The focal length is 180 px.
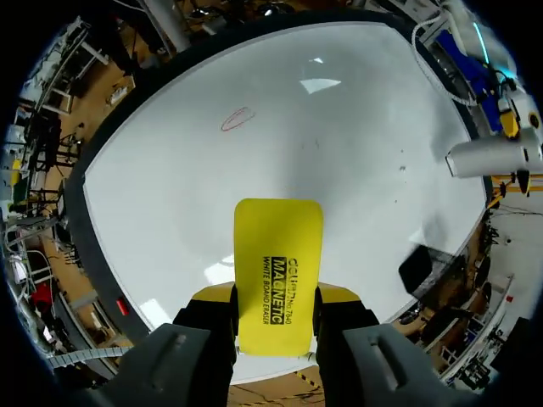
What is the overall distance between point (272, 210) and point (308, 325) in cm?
7.0

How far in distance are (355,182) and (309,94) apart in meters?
0.144

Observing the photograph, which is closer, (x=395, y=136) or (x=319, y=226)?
(x=319, y=226)

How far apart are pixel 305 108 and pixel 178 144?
190 mm

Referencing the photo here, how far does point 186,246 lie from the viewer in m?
0.232

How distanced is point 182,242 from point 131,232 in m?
0.112

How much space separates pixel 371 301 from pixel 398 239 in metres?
0.110

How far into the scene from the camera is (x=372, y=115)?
222 mm

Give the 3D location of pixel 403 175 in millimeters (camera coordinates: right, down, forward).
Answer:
(199, -50, 226)

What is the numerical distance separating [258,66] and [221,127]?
12.2cm

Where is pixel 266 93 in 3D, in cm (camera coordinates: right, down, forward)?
(-1.3, -16.5, 22.2)

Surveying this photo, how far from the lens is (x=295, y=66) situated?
21.9 centimetres

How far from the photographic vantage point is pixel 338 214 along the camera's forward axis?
0.751 ft

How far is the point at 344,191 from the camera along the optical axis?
0.227 meters

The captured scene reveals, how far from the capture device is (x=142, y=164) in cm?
22.6

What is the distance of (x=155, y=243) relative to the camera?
232 millimetres

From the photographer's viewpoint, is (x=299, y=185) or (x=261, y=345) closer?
(x=261, y=345)

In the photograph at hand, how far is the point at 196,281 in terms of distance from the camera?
0.767ft

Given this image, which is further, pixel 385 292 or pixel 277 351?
pixel 385 292

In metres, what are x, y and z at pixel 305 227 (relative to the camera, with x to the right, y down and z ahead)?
(0.016, 0.011, 0.092)

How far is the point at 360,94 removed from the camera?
220 millimetres
